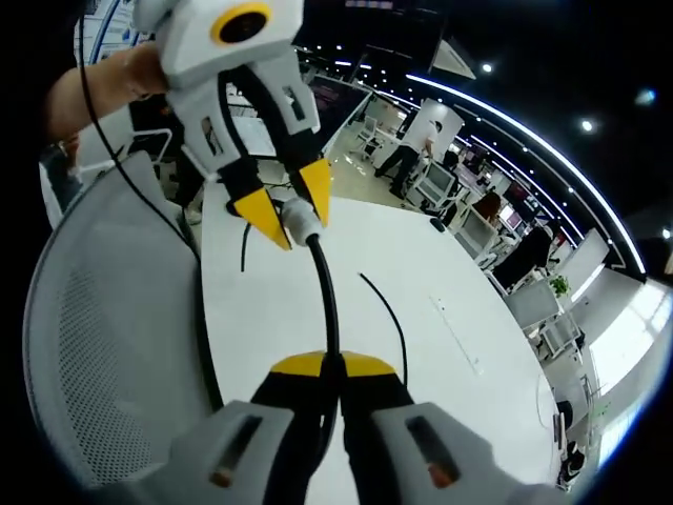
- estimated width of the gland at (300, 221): 21 millimetres
